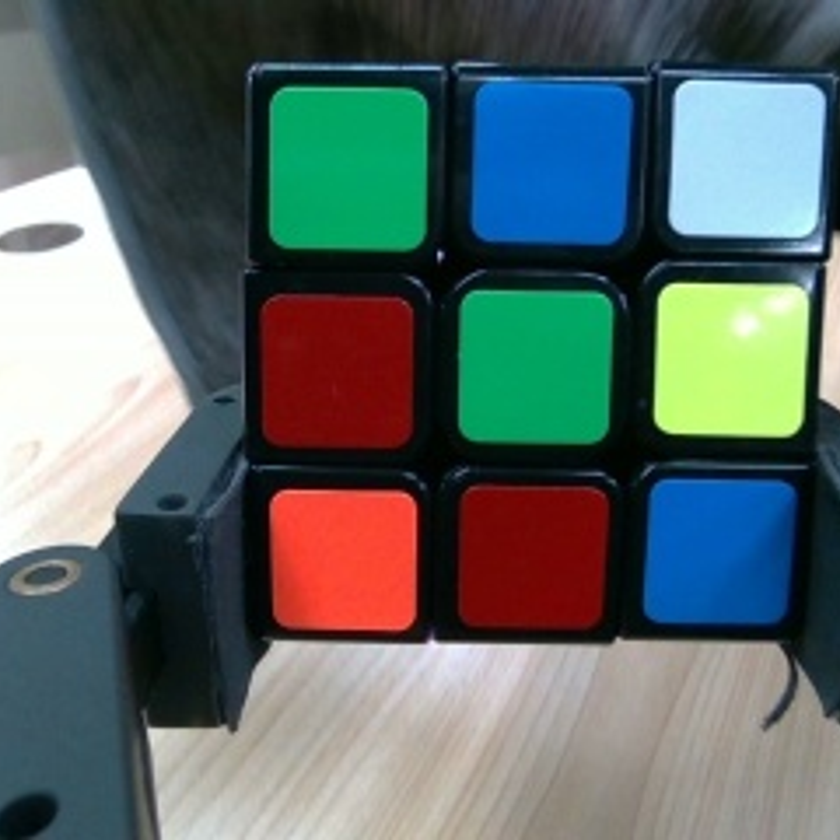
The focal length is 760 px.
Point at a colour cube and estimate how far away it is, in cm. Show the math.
Pixel: (537, 246)
Endpoints: (246, 351), (817, 351)
Span in pixels = 817 - 246 = 571 px
Actual span ≈ 6.0 cm
Depth = focal length × actual span / span in pixels = 760 × 6.0 / 571 = 8.0 cm
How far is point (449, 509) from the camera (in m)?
0.082
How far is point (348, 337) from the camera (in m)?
0.080
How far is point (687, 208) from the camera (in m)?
0.077
